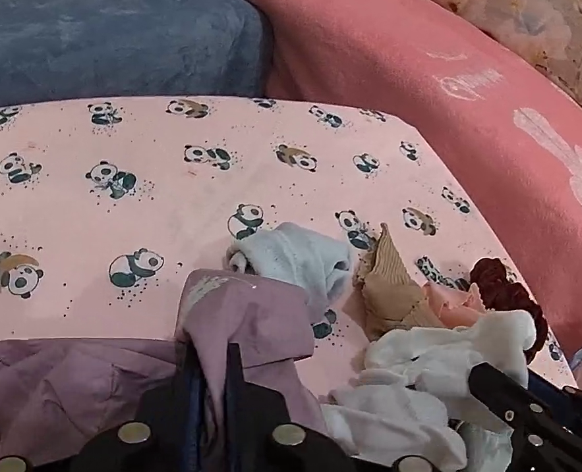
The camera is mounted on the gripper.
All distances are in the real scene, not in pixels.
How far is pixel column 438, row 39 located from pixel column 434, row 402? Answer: About 0.627 meters.
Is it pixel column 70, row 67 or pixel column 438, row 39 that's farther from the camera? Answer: Pixel column 438, row 39.
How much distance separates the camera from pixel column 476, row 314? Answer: About 0.243 meters.
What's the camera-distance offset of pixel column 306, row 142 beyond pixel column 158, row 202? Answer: About 0.099 meters.
